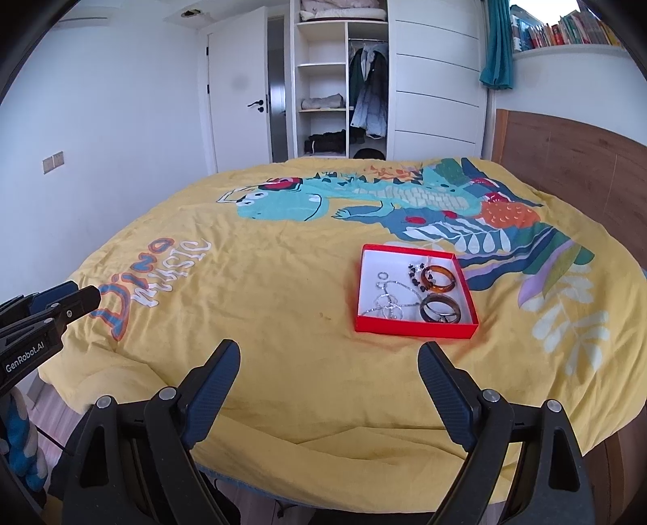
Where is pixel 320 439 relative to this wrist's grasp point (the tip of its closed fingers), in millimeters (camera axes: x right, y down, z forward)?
(-12, 156, 119)

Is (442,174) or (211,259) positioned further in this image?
(442,174)

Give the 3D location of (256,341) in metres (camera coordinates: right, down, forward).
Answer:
(-0.113, 0.101, 0.366)

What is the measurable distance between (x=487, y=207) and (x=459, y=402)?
2.934 ft

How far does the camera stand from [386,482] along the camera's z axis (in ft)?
0.577

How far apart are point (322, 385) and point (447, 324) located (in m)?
0.207

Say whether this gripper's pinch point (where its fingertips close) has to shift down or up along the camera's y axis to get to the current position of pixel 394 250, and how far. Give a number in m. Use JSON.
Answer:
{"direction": "up", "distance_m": 0.091}

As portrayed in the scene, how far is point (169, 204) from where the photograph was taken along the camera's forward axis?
3.142 ft

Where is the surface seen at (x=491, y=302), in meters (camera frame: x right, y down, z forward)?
(0.314, 0.051, 0.409)

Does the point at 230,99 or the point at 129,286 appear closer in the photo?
the point at 129,286

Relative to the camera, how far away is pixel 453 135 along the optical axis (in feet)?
4.656

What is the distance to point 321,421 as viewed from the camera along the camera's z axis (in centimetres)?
27.0

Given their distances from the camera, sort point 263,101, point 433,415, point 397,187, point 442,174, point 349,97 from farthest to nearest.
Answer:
point 263,101
point 349,97
point 442,174
point 397,187
point 433,415

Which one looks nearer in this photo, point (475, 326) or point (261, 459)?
point (261, 459)

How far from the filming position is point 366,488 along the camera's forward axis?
0.565 feet

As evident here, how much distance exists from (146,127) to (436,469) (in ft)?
7.908

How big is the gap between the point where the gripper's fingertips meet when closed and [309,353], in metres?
0.235

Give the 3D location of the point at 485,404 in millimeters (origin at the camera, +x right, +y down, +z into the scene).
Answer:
(53, 44, 65)

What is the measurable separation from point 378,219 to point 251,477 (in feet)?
2.220

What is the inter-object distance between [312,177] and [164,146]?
1.632 metres

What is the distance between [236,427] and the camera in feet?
0.776

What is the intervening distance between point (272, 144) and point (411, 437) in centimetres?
219.7

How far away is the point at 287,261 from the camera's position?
552 millimetres

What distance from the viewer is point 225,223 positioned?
71.4cm

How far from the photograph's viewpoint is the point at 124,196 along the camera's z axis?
1.311 metres

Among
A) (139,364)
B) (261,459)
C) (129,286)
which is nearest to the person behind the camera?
(261,459)

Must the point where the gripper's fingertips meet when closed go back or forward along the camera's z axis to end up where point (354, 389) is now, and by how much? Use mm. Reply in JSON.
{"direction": "forward", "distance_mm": 173}
